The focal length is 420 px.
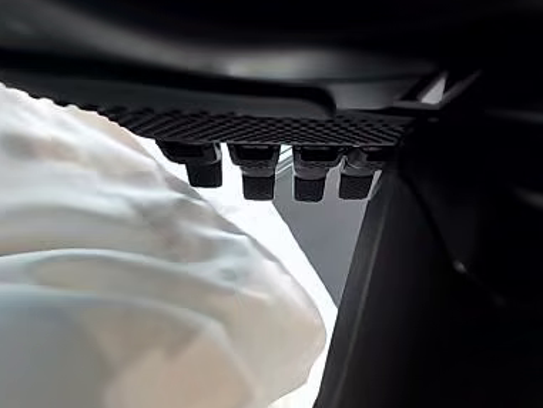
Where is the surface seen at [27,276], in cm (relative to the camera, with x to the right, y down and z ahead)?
(-5.4, 1.6, 9.8)

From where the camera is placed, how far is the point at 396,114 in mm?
63

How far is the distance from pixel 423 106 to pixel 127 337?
0.082 metres

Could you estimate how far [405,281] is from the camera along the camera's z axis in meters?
0.050

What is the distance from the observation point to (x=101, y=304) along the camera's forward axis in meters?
0.100

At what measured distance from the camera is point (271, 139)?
3.27 inches

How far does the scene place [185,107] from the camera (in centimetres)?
6.9

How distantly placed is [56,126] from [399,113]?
115 mm

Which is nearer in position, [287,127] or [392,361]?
[392,361]

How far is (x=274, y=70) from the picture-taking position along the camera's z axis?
2.28 inches

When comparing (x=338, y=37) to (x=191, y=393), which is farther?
(x=191, y=393)

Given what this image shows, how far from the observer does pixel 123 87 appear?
6.6cm

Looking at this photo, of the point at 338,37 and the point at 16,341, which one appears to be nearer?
the point at 338,37

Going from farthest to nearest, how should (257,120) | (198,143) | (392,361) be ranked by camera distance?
(198,143) → (257,120) → (392,361)

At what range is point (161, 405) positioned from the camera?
0.101m

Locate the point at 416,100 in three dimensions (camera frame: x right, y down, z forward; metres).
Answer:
(0.021, -0.015, 0.059)

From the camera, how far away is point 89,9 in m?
0.056

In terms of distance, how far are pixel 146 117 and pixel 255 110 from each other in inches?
0.81

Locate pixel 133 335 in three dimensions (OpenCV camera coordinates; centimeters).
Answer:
(-3.2, 3.1, 10.1)

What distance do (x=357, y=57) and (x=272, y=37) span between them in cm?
1.1

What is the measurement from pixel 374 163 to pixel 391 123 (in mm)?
32

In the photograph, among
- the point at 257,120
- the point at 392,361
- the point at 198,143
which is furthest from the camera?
the point at 198,143
